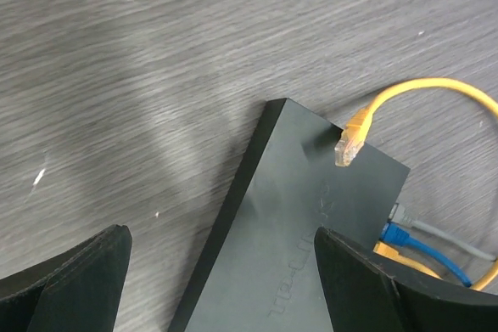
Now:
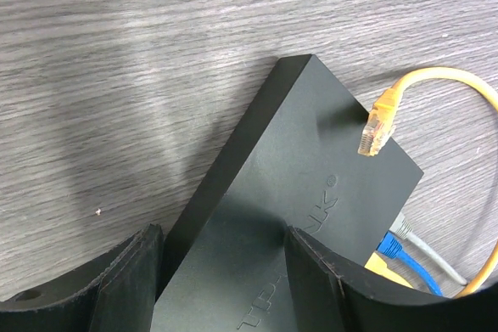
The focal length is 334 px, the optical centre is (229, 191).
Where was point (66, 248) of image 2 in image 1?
[137, 244]
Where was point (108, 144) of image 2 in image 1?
[158, 164]
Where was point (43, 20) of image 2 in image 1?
[107, 87]
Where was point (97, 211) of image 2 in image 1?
[156, 214]
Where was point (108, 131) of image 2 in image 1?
[156, 154]
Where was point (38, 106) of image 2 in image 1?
[109, 144]
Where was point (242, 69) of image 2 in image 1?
[248, 93]
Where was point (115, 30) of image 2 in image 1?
[153, 83]
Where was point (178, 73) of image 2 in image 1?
[201, 105]
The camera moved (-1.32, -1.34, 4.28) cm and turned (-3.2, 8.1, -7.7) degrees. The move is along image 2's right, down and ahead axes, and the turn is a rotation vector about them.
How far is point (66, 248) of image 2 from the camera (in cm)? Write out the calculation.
Match in image 1: (137, 244)
Lens distortion: small
With the camera's turn undone = (137, 244) rotated by (3.2, -8.1, 7.7) degrees = (79, 211)
Shift in y = 211 - 248 = -37 px
Pixels from centre = 211 - 191 = 20 px
Depth = (focal length * move down - pixels from centre * move ahead) / shift = (334 * (-1.34) - 20 * 4.28) / (-37) = (-447.56 - 85.6) / (-37) = -533.16 / (-37) = 14.4 cm
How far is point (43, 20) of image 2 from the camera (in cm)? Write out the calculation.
Match in image 1: (107, 87)
Lens distortion: small
With the camera's turn undone = (107, 87) rotated by (3.2, -8.1, 7.7) degrees = (65, 39)
Shift in x = 65 - 43 = 22 px
Pixels from centre = 65 - 229 = -164 px
Depth = (focal length * move right - pixels from centre * move ahead) / shift = (334 * (-1.32) - (-164) * 4.28) / 22 = (-440.88 - (-701.92)) / 22 = 261.04 / 22 = 11.9 cm
